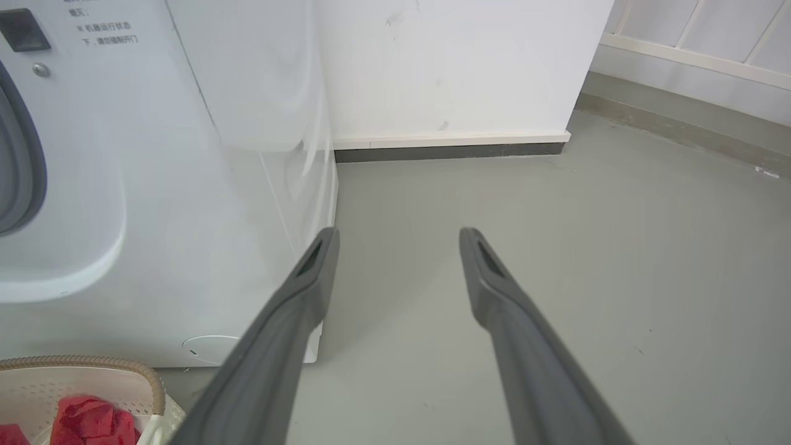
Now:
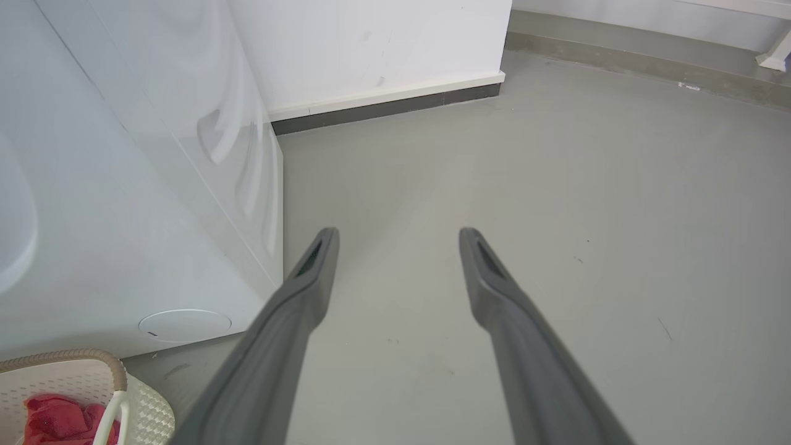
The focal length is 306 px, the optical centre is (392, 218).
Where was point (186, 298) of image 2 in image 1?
[237, 326]
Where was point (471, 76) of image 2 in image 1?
[536, 133]
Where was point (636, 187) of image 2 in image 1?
[707, 276]
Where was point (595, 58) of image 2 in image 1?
[665, 128]
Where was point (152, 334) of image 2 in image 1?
[192, 352]
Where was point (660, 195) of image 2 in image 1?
[733, 290]
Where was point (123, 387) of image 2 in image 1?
[161, 411]
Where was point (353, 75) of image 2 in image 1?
[419, 117]
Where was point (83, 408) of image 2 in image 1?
[112, 412]
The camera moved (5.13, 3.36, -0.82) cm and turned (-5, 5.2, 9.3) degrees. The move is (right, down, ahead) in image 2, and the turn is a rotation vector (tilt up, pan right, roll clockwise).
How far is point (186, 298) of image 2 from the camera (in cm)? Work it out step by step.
In image 1: (237, 326)
Lens distortion: small
Without the rotation = (237, 326) rotated by (5, -5.2, -9.3) degrees = (224, 327)
Parallax in x = 224 - 186 = 38 px
Pixels from centre = 224 - 392 = -168 px
Depth = (focal length * move right - pixels from centre * move ahead) / parallax = (306 * 5.13 - (-168) * (-0.82)) / 38 = (1569.78 - 137.76) / 38 = 1432.02 / 38 = 37.7 cm
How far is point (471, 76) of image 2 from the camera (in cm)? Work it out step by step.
In image 1: (536, 133)
Lens distortion: small
Without the rotation = (536, 133) rotated by (5, -5.2, -9.3) degrees = (490, 87)
Parallax in x = 490 - 471 = 19 px
Pixels from centre = 490 - 392 = 98 px
Depth = (focal length * move right - pixels from centre * move ahead) / parallax = (306 * 5.13 - 98 * (-0.82)) / 19 = (1569.78 - (-80.36)) / 19 = 1650.14 / 19 = 86.8 cm
